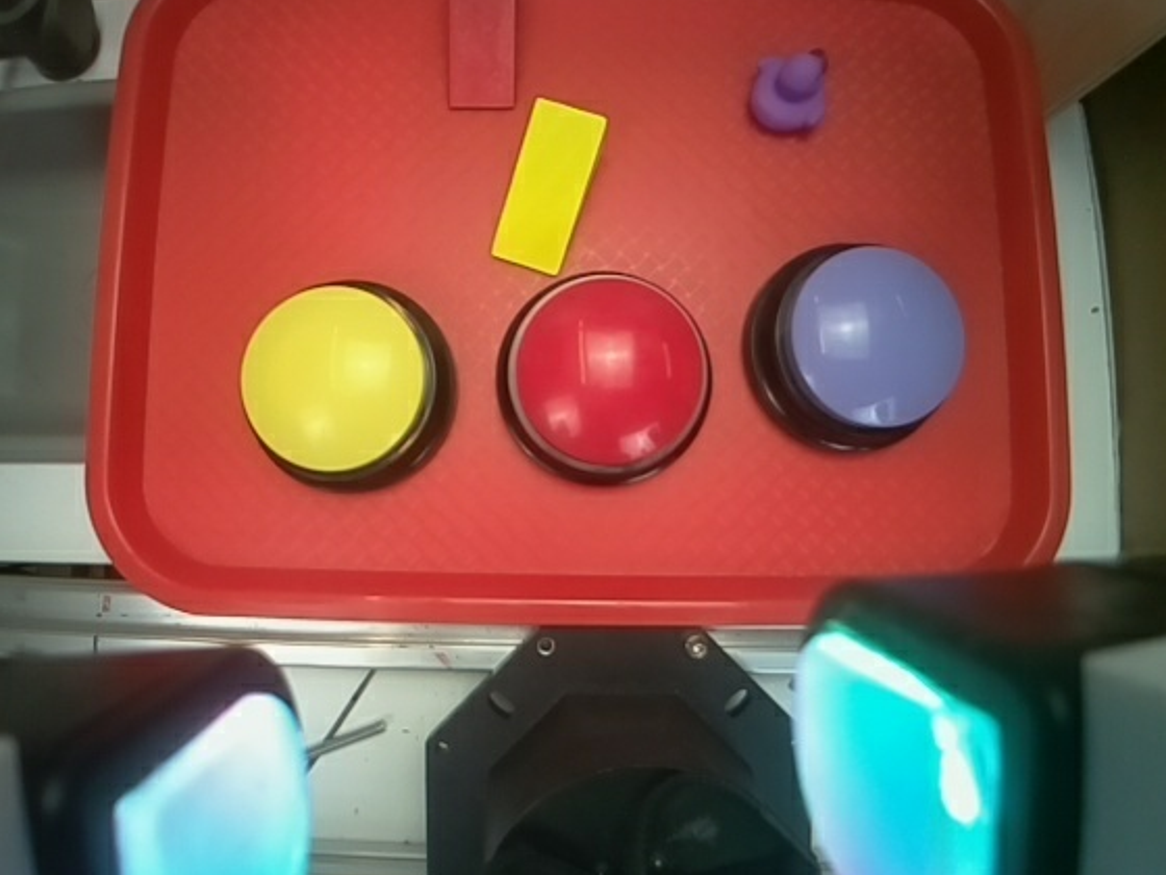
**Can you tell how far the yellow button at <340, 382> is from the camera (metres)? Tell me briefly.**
Along the camera's viewing axis, the yellow button at <340, 382> is 0.262 m out.

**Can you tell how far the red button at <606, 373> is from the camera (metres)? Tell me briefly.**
Along the camera's viewing axis, the red button at <606, 373> is 0.262 m out.

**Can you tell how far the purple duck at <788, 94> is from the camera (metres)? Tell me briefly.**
Along the camera's viewing axis, the purple duck at <788, 94> is 0.284 m out.

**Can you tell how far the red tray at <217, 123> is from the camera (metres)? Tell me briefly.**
Along the camera's viewing axis, the red tray at <217, 123> is 0.298 m out.

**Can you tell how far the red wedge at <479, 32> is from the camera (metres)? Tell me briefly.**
Along the camera's viewing axis, the red wedge at <479, 32> is 0.295 m out.

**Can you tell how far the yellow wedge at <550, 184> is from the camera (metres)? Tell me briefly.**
Along the camera's viewing axis, the yellow wedge at <550, 184> is 0.284 m out.

